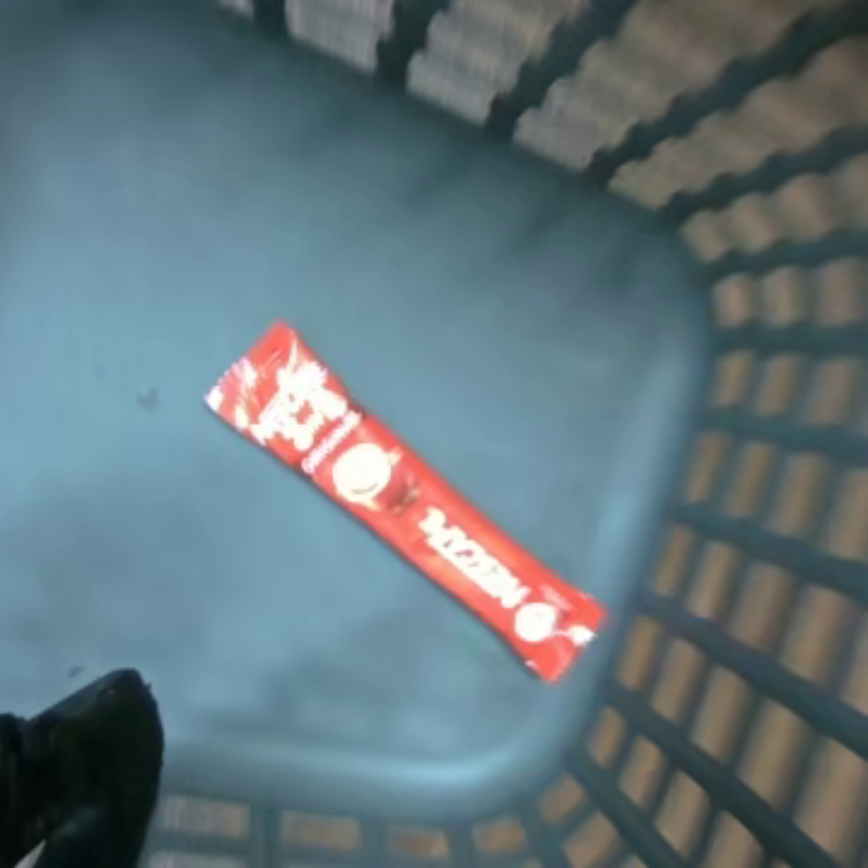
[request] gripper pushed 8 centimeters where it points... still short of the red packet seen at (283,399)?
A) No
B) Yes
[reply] B)
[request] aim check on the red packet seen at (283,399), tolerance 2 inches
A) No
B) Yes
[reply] A)
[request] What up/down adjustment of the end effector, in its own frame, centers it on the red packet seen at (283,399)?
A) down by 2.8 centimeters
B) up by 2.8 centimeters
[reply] A)
